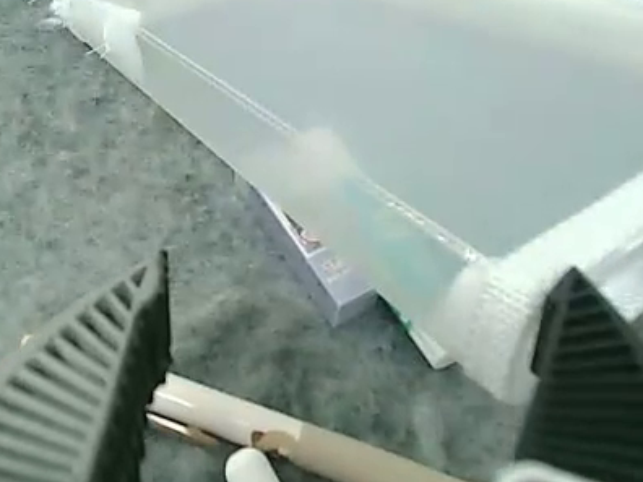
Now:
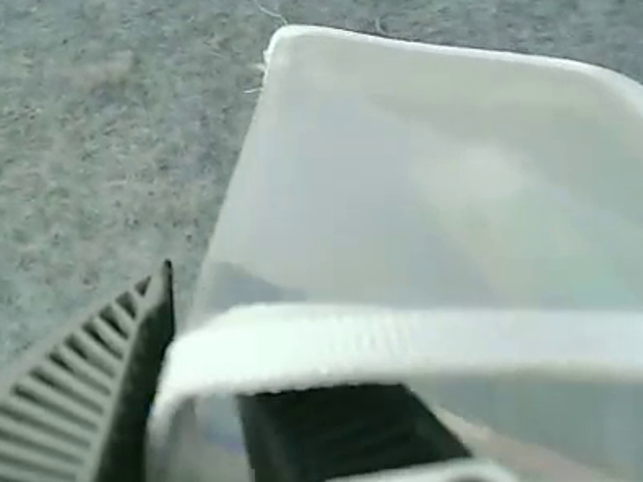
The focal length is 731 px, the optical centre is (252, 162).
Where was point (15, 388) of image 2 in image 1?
on the gripper
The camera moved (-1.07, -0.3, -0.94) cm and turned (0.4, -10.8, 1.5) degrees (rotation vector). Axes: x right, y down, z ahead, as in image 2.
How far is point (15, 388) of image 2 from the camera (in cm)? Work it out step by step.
Same point in image 1: it moves with the camera, so can't triangulate
Estimated depth ≈ 9.1 cm
